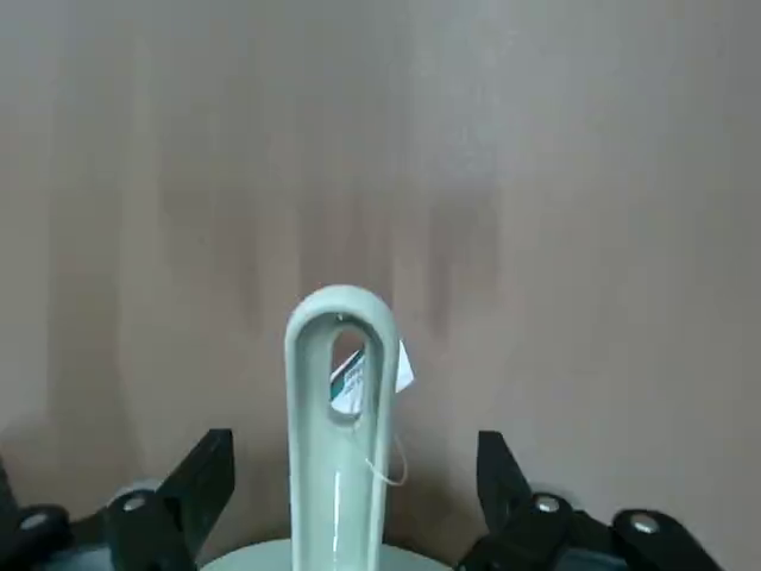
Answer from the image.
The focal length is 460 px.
What's the hand-relative offset to the dustpan at <337, 453>, in cm? 0.7 cm to the left, 0.3 cm down, 0.2 cm back
